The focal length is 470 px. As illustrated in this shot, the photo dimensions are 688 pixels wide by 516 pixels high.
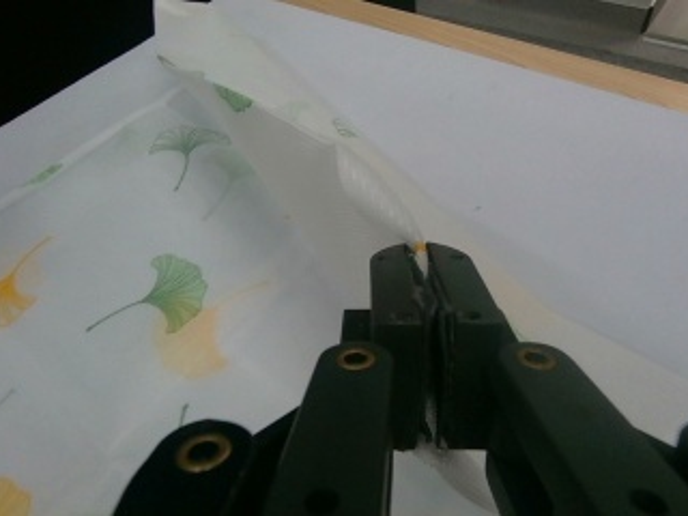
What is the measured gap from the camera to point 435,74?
0.326 m

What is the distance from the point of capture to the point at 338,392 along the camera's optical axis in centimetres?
6.6

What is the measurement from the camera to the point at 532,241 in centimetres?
22.9

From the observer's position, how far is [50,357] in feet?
0.787

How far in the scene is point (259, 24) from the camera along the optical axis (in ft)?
1.324

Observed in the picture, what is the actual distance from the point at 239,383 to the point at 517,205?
166mm

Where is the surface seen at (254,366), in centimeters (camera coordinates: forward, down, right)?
(21.6, 5.0, -4.0)

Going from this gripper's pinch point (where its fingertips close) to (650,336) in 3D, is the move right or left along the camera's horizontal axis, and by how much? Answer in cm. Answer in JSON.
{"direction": "right", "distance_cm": 11.4}

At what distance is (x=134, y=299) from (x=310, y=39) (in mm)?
249

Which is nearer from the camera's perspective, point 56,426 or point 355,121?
point 56,426

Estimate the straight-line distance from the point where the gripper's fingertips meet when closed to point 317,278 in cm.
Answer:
13.3

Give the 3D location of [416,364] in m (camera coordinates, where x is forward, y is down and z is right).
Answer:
(0.082, 0.019, 0.013)

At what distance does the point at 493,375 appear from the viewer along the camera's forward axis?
0.074 m

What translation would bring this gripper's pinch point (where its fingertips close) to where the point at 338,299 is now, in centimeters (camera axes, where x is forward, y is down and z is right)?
(11.9, 1.4, -1.9)

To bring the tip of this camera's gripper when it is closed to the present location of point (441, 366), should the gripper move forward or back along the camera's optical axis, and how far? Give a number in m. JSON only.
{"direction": "back", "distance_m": 0.028}

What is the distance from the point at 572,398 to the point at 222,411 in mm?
173

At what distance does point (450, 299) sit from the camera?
3.41 inches

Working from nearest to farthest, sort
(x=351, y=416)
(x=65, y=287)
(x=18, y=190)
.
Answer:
1. (x=351, y=416)
2. (x=65, y=287)
3. (x=18, y=190)

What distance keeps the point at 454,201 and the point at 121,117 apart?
25.8 cm

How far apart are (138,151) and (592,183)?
289mm

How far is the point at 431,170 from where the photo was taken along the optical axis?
27.1cm

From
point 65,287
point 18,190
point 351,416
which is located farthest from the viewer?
point 18,190

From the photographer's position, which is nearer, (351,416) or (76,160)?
(351,416)

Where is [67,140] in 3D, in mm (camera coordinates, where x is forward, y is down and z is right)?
(350, -84, -198)

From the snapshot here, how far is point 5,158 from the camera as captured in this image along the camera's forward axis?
349 mm

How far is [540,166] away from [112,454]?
25.5 centimetres
